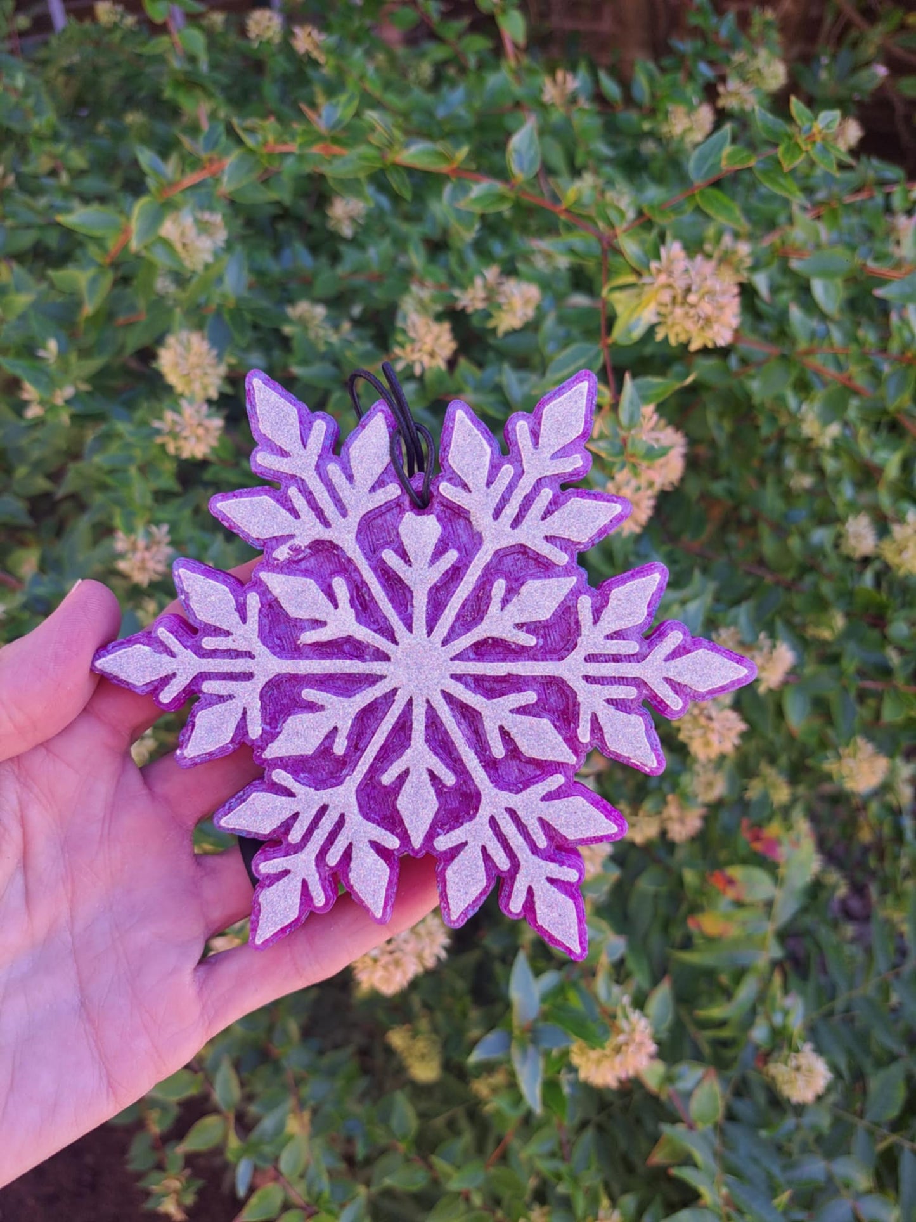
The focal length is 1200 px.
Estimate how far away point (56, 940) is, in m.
0.321
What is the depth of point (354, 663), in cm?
30.7
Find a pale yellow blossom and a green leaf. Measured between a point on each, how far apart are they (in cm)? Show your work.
Pale yellow blossom: pixel (693, 300), depth ≈ 32.0 cm
Green leaf: pixel (523, 992), depth ≈ 32.5 cm
Difference in the image plane ≈ 19.1 cm
Depth difference = 32.5 − 32.0 = 0.5 cm
Distance = √(difference in the image plane² + depth difference²) = √(19.1² + 0.5²) = 19.1 cm
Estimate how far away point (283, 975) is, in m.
0.332
